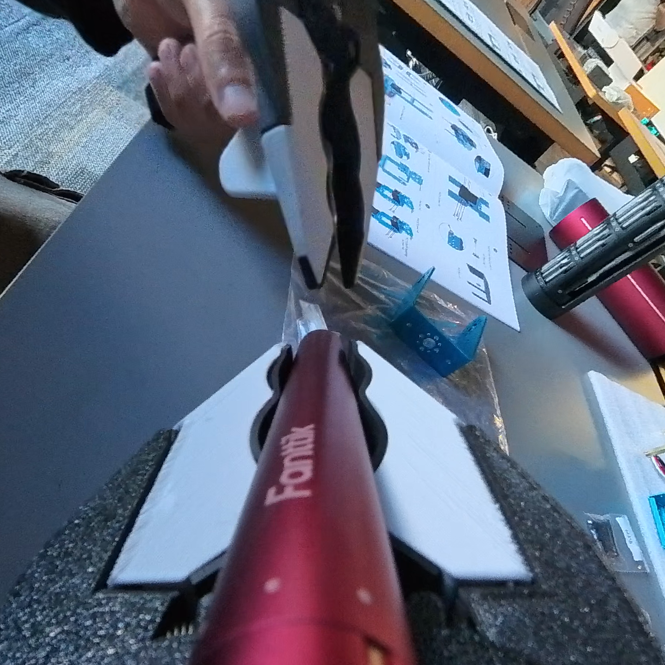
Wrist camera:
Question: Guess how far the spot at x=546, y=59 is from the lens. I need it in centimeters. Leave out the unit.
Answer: 142.0

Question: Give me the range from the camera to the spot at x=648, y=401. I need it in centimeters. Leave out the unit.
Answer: 42.8

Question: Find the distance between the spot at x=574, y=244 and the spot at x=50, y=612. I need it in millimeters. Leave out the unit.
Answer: 454

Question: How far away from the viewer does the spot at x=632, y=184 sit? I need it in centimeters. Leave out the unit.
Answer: 182.5

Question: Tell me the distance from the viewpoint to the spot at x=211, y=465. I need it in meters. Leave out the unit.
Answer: 0.080

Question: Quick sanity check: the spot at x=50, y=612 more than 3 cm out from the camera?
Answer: Yes

